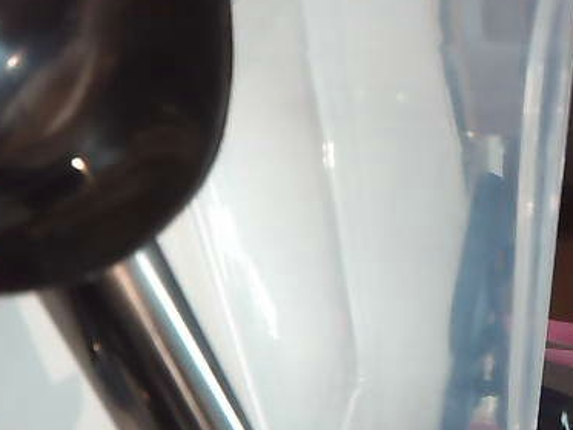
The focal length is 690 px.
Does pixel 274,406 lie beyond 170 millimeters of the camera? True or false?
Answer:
True
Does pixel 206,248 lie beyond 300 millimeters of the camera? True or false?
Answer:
False
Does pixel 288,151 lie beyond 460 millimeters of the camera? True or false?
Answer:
False
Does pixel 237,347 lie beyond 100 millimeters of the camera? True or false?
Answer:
True
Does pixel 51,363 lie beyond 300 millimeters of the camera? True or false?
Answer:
False
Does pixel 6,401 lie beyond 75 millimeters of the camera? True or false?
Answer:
True
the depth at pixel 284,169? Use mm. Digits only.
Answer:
320
